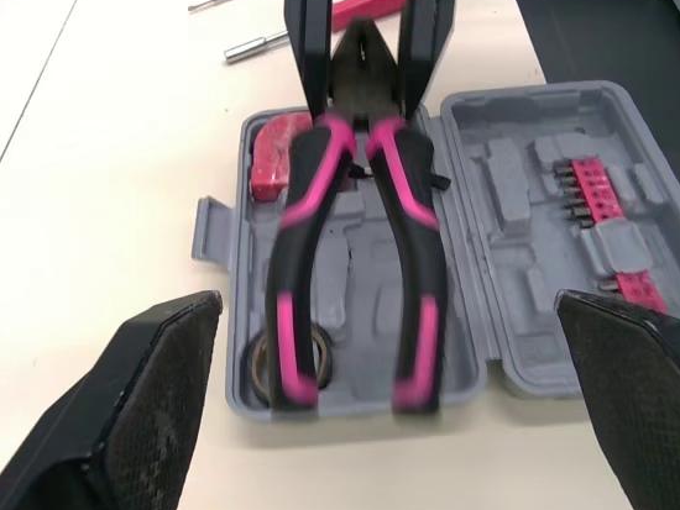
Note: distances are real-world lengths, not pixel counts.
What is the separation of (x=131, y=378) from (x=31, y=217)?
30.1 centimetres

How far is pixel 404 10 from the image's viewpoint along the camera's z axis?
0.552ft

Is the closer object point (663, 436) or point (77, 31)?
point (663, 436)

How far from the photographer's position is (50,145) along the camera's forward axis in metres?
0.344

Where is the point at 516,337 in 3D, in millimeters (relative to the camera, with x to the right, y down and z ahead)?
(87, 41, 234)

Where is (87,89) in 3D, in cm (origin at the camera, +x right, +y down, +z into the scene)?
(-19.6, -12.9, 37.4)

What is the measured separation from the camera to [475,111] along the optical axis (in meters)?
0.306

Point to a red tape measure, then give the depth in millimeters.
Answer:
(276, 159), 285 millimeters

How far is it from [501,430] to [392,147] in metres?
0.143

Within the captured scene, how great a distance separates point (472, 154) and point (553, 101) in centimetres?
6.9

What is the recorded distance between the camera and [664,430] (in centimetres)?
6.7

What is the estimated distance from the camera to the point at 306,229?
14.6 cm

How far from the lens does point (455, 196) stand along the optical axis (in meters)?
0.268

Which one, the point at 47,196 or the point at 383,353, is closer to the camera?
the point at 383,353

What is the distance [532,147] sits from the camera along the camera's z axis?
11.36 inches

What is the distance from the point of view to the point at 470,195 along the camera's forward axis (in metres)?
0.265

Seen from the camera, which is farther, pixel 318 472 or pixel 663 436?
pixel 318 472
